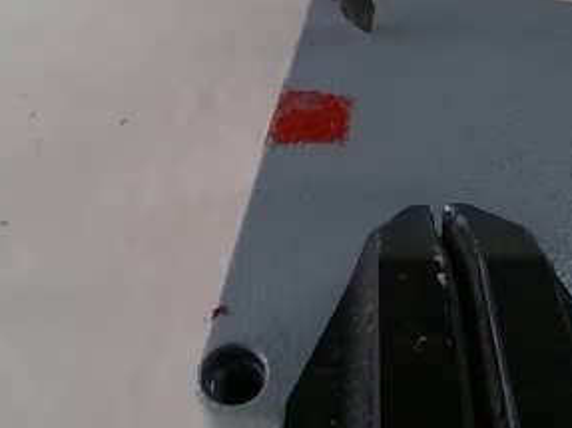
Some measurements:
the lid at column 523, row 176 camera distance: 0.111 meters
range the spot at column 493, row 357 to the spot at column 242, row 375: 0.041 meters
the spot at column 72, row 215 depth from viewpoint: 0.175 meters
